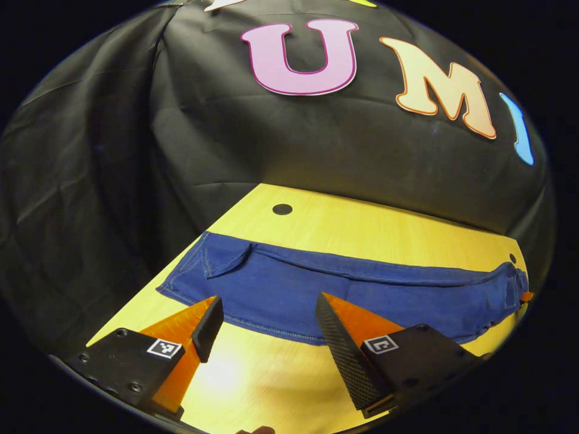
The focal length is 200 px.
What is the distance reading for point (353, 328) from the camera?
8.8cm

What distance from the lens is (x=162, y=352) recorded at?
4.6cm

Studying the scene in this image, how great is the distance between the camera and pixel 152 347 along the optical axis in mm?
47

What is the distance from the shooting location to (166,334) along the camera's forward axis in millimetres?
67

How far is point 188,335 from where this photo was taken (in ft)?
0.237

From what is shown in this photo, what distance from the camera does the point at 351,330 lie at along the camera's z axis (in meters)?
0.086

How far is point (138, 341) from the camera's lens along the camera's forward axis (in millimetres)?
48

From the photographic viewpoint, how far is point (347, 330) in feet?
0.284
